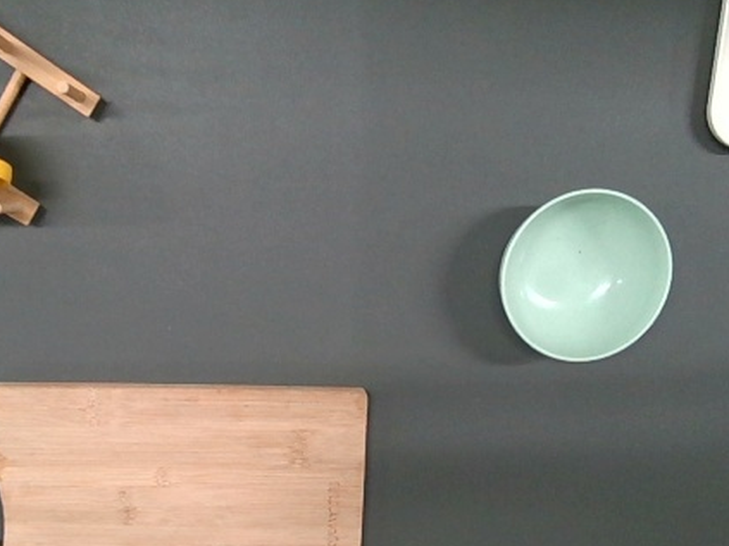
From the lens, the cutting board at [178, 508] is about 60.5 cm away.
From the lens, the pale green bowl is about 55.8 cm away.
The span of the pale green bowl from edge to edge is 13.1 cm.
